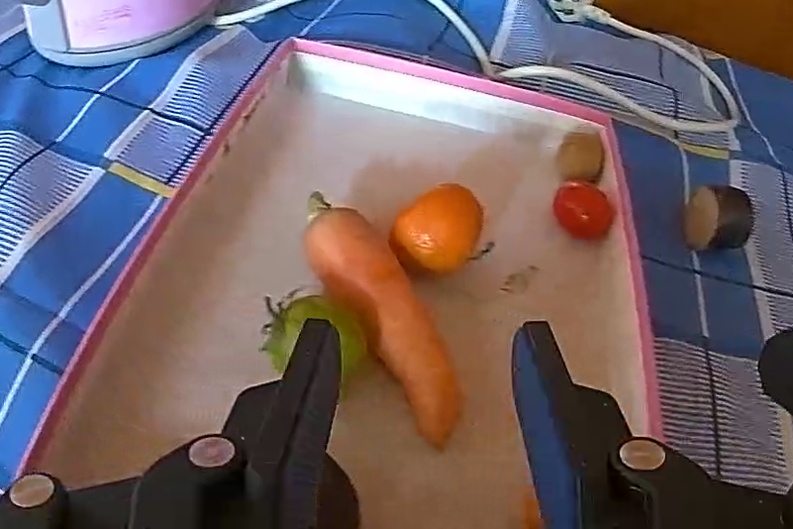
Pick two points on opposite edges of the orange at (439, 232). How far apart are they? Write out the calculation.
Real size ≈ 3.4 cm
Opposite edges: (417, 196), (462, 267)
Size in pixels = √((462 - 417)² + (267 - 196)²) = 84 px
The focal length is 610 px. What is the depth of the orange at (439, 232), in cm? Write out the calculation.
Distance from the camera = focal length × real size / size in pixels = 610 × 3.4 / 84 = 24.7 cm
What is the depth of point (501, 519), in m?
0.177
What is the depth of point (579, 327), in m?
0.247
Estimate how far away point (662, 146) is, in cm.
36.0
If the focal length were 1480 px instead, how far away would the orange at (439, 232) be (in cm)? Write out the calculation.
Distance from the camera = focal length × real size / size in pixels = 1480 × 3.4 / 84 = 59.9 cm
